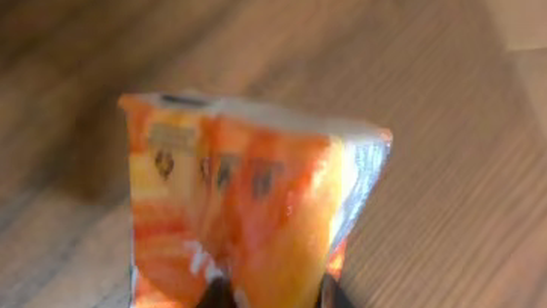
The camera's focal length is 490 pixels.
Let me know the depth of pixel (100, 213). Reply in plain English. Around 159mm.
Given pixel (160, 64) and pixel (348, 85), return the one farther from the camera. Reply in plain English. Pixel (348, 85), by depth.
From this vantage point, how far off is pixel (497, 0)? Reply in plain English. 241mm, roughly.
